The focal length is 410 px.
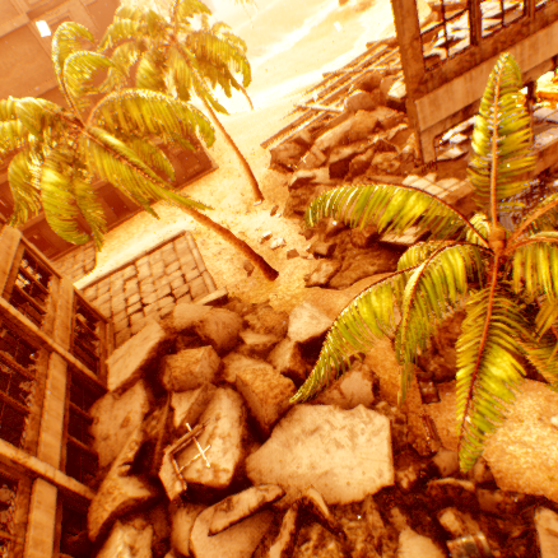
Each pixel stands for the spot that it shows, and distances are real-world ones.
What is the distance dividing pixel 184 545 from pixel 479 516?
7142 mm

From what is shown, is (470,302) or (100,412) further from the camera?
(100,412)

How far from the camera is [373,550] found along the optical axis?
8802 millimetres

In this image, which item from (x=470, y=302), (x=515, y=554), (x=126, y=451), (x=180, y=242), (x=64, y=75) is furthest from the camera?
(x=180, y=242)

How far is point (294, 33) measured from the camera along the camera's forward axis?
65.5 m

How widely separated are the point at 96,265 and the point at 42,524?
68.0 ft

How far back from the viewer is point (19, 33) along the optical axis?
24.5m

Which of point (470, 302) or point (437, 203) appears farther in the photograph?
point (470, 302)

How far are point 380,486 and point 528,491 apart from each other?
11.6 feet

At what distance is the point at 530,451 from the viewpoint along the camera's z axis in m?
9.81

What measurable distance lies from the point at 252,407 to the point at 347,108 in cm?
2000

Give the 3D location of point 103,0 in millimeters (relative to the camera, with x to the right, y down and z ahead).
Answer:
(-13236, -20999, 32855)

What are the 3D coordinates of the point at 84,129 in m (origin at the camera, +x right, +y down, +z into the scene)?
(-6.27, -4.79, 13.77)

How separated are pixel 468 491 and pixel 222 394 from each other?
7.04 m

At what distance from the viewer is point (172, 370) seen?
499 inches

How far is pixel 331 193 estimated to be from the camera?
229 inches

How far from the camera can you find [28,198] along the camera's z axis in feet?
54.3

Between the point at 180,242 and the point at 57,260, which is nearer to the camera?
the point at 180,242

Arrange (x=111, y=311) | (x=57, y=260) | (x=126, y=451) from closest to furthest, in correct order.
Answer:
(x=126, y=451)
(x=111, y=311)
(x=57, y=260)

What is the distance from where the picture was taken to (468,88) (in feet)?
31.0

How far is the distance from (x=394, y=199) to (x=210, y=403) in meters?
9.00

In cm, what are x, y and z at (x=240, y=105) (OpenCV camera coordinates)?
(-456, -2063, 5043)

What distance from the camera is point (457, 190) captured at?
11315 millimetres
